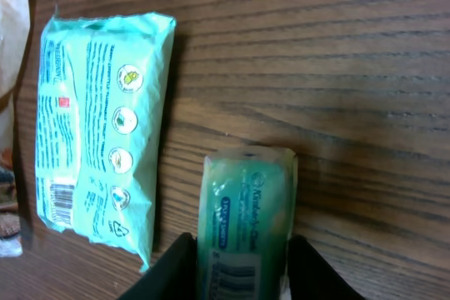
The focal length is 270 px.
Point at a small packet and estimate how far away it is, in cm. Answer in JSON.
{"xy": [105, 57], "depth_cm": 12.4}
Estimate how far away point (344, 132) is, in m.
0.114
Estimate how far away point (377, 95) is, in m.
0.109
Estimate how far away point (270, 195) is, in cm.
7.6
